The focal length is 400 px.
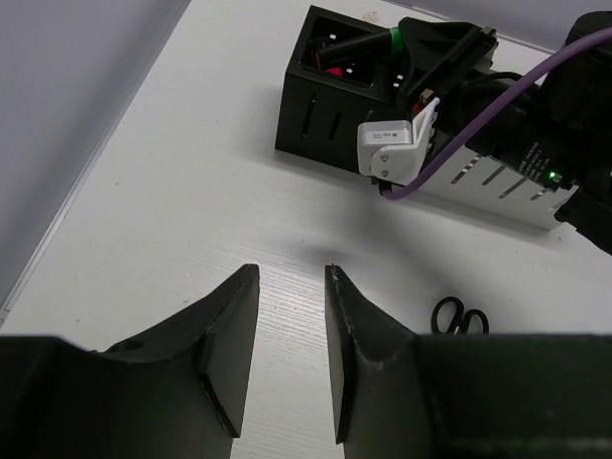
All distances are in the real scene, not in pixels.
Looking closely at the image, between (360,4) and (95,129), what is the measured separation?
454 millimetres

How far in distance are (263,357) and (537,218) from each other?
0.38 meters

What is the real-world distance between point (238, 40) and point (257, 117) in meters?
0.14

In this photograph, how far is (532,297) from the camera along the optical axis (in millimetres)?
469

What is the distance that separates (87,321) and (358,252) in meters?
0.29

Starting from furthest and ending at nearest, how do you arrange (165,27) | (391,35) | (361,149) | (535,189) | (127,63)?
(165,27), (127,63), (535,189), (391,35), (361,149)

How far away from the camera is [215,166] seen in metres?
0.48

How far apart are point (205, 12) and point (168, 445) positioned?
0.64 m

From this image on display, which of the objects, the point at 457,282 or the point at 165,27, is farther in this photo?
the point at 165,27

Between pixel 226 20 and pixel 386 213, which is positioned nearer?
pixel 386 213

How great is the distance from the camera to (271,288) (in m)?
0.43

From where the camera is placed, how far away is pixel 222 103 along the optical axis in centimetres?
51.7

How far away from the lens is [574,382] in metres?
0.03

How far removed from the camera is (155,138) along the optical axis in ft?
1.57

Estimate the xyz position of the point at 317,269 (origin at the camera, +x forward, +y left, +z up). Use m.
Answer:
(0.442, -0.012, -0.045)

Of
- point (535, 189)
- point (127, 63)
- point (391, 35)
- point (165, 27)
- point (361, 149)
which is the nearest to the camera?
point (361, 149)

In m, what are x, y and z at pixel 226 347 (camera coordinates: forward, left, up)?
(0.091, 0.018, -0.027)

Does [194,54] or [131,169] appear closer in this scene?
[131,169]

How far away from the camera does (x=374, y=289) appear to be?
1.454 feet

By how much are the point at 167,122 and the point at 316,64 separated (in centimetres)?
20.3

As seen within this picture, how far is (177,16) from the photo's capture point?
0.57 m

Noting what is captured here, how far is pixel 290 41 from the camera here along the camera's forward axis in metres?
0.58

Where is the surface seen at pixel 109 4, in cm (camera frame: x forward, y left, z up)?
(45.7, 23.0, 26.3)
